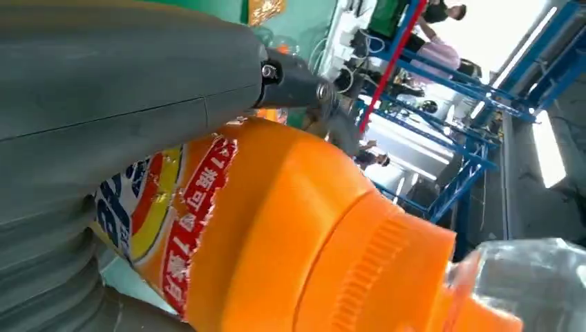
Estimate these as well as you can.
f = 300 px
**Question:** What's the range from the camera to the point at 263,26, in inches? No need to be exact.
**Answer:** 20 in.

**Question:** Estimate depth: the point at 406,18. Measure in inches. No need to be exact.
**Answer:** 62 in.

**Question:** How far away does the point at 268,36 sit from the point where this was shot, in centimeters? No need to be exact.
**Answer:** 53 cm.

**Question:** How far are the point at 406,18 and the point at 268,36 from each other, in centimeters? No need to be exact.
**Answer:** 135 cm.

